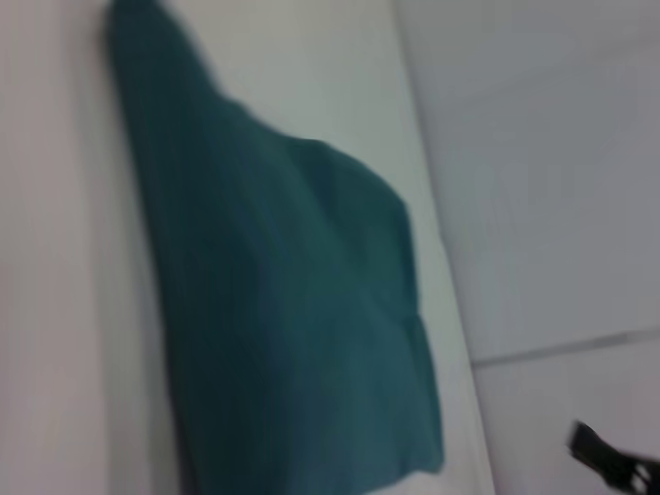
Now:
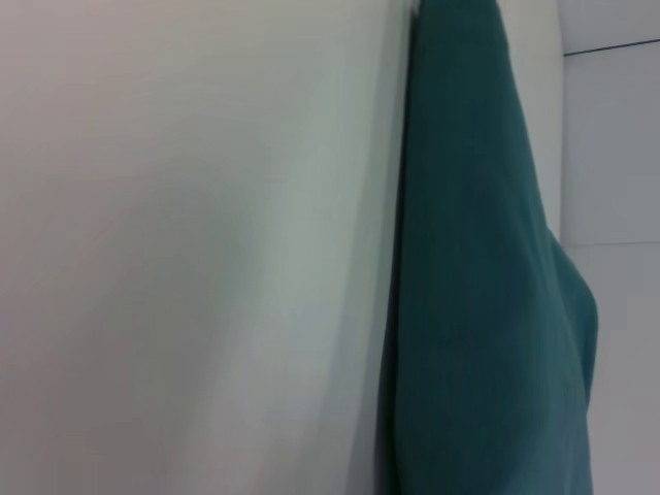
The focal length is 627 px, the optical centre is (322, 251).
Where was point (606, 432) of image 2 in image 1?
[493, 281]
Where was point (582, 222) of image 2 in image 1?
[435, 94]
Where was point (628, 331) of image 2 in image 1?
[493, 186]
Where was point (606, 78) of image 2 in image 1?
out of view
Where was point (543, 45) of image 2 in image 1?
out of view
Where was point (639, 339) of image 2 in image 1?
[504, 191]
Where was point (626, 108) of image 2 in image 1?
out of view
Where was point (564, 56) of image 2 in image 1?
out of view
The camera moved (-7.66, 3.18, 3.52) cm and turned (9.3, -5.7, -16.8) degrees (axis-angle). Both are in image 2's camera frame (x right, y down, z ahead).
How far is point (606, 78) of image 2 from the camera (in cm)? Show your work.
In image 1: out of view, so can't triangulate
Depth by eye ≈ 107.1 cm
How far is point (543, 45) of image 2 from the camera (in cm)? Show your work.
In image 1: out of view, so can't triangulate
Depth by eye ≈ 80.5 cm
